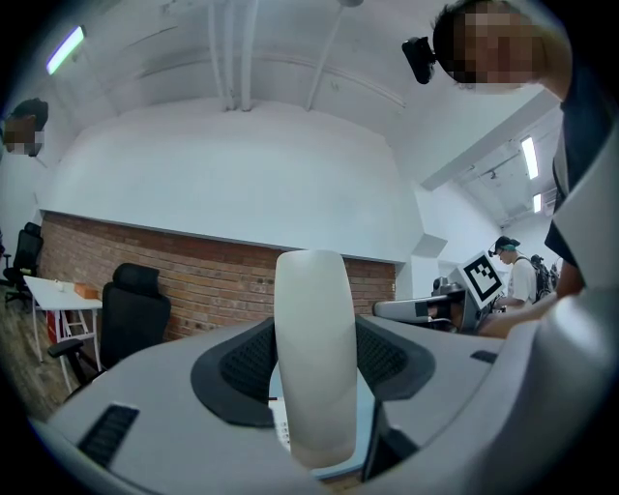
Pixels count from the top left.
- From the camera's point of view, is point (x=395, y=261) more than 19 in away?
- yes
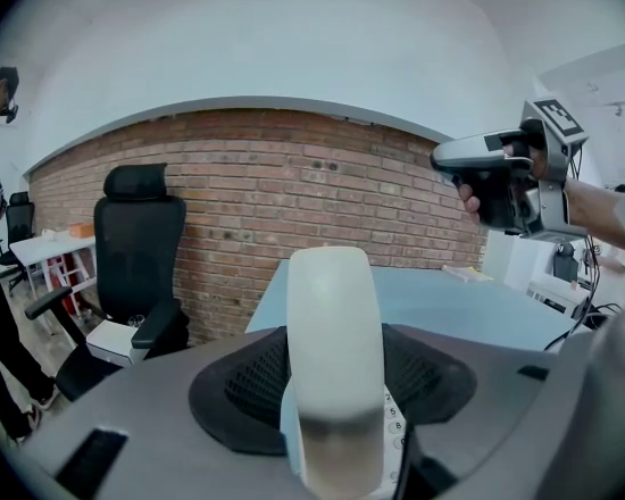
- From the camera's point of view, is the handset @ (x=332, y=340) more than 1.6 in away?
- yes
